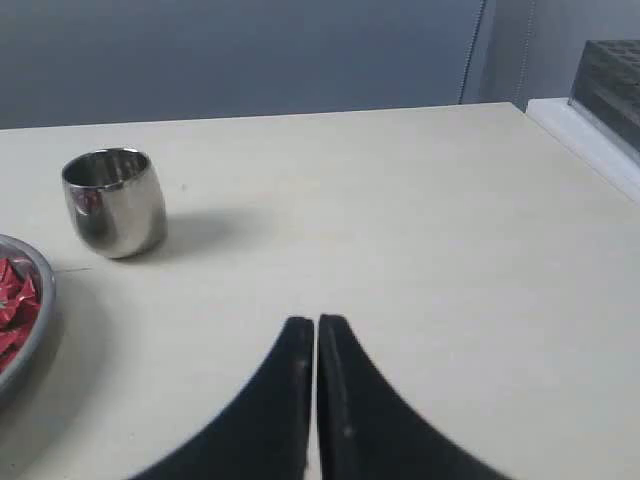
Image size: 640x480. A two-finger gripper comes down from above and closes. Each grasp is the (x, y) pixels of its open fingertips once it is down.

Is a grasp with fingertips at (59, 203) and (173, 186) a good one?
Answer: Yes

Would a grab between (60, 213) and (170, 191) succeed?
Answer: Yes

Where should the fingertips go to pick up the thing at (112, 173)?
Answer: [[56, 212], [171, 186]]

